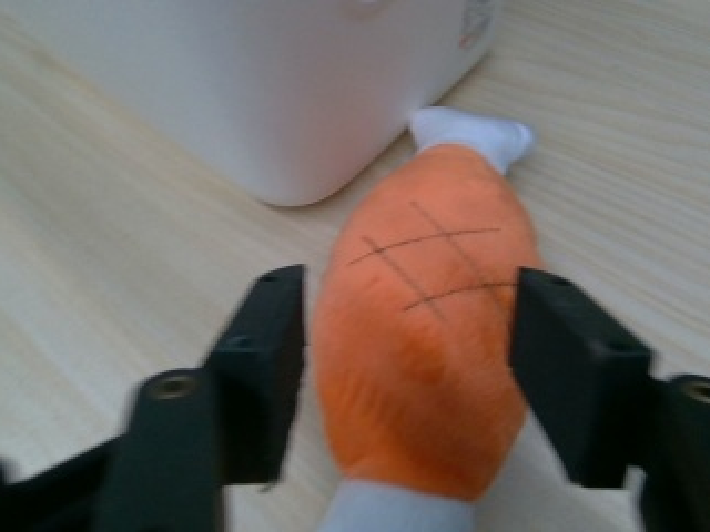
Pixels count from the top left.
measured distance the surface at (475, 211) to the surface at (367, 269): 4.5cm
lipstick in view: no
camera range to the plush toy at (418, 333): 12.7cm
